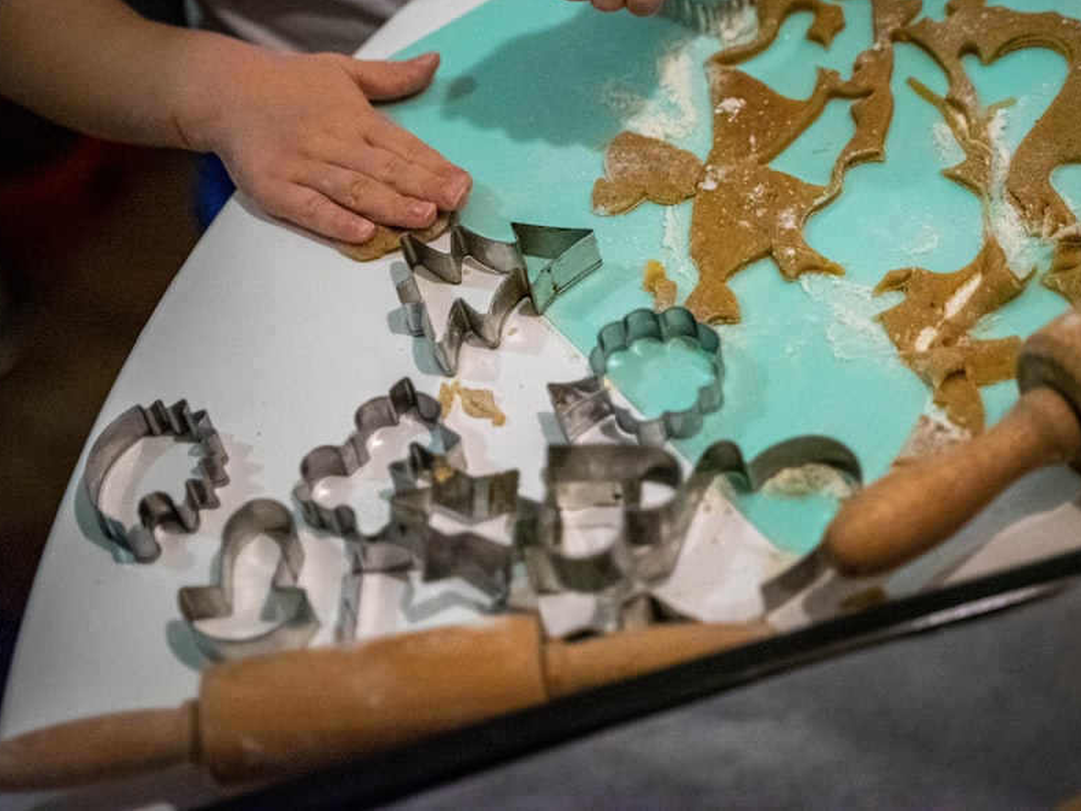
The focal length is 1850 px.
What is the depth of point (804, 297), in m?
0.69
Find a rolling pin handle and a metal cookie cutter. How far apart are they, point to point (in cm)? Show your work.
Rolling pin handle: at (950, 485), depth: about 58.2 cm
Metal cookie cutter: at (510, 289), depth: about 68.8 cm
Offset in the image plane: about 16.1 cm
Depth offset = 68.8 - 58.2 = 10.6 cm
Straight-line distance = sqrt(offset in the image plane^2 + depth offset^2) = sqrt(16.1^2 + 10.6^2) = 19.3 cm
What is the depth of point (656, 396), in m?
0.67
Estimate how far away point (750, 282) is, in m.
0.69
